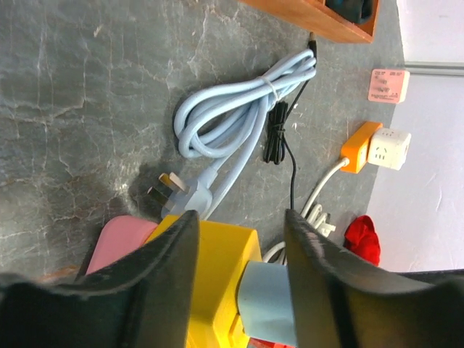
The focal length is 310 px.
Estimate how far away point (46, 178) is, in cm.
15.7
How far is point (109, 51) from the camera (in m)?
0.17
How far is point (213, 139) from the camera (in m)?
0.24
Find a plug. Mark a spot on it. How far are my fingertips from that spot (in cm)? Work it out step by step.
Where the fingertips would meet: at (240, 214), depth ≈ 14.9 cm
Plug: at (191, 193), depth ≈ 21.0 cm
Forward = object depth − fingertip depth = 21.0 − 14.9 = 6.1 cm
Right of the fingertips ≈ -3.4 cm
Down from the fingertips ≈ -0.6 cm
Total distance = √(forward² + right² + down²) = √(6.1² + (-3.4)² + (-0.6)²) = 7.0 cm
